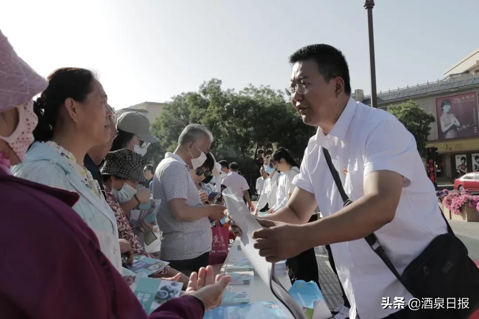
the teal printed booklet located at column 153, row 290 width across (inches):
7.9
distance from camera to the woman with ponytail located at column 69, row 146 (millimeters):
2026
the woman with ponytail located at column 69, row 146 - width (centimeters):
38.2
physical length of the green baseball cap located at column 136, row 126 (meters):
0.292
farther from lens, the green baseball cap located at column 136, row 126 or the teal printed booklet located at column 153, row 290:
green baseball cap
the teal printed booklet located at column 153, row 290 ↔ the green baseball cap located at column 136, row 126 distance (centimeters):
143.4
